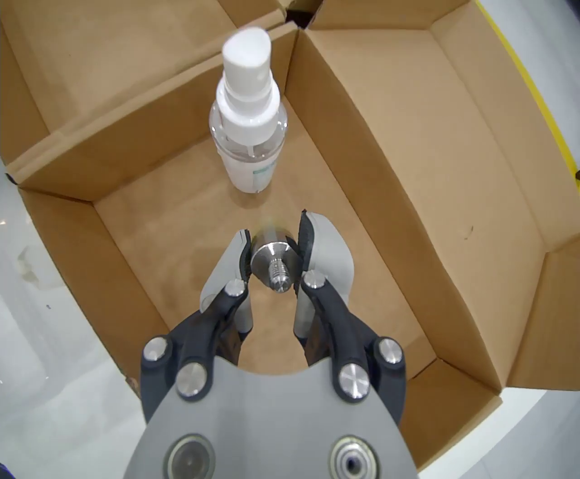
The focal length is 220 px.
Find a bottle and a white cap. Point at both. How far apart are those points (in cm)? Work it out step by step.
Bottle: pixel (248, 119), depth ≈ 8.8 cm
White cap: pixel (248, 94), depth ≈ 7.7 cm
Offset across the image ≈ 0.4 cm
Depth offset = 8.8 - 7.7 = 1.1 cm
Distance = sqrt(offset across the image^2 + depth offset^2) = sqrt(0.4^2 + 1.1^2) = 1.2 cm
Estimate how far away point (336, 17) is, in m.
0.147
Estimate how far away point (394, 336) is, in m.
0.216
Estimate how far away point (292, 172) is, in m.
0.208
